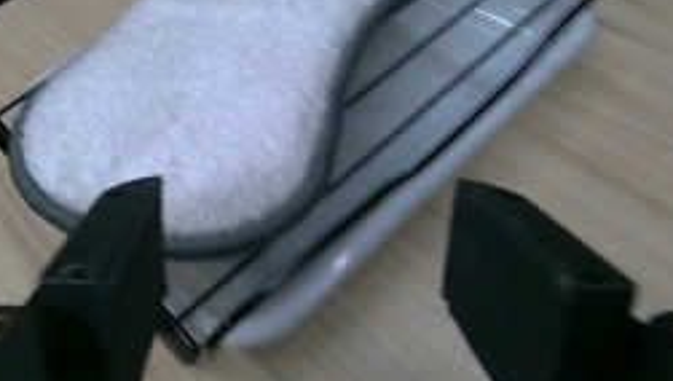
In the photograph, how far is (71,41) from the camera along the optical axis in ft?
0.826

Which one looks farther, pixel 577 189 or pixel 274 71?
pixel 577 189

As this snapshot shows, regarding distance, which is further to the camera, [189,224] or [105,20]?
[105,20]

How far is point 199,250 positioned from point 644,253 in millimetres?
139

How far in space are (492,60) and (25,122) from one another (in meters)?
0.157

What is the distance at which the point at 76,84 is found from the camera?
0.531 ft

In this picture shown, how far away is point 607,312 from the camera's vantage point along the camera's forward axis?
0.075 meters

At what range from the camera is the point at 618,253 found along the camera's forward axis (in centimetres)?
19.7

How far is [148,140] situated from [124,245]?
8.1 cm

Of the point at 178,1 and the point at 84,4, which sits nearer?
the point at 178,1

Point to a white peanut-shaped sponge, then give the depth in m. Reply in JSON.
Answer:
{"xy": [218, 57], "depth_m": 0.165}

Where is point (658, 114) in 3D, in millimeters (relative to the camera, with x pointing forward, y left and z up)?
(226, -113, 28)

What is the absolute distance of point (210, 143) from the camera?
150 mm

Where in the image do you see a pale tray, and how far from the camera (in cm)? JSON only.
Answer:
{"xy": [500, 68], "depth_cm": 21.3}

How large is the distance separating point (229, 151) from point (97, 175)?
1.39 inches

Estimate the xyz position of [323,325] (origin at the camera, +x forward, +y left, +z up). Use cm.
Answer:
(18.2, 0.5, -4.2)

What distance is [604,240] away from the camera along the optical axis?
19.9 cm

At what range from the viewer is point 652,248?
0.197m

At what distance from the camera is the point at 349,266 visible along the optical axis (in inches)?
6.80
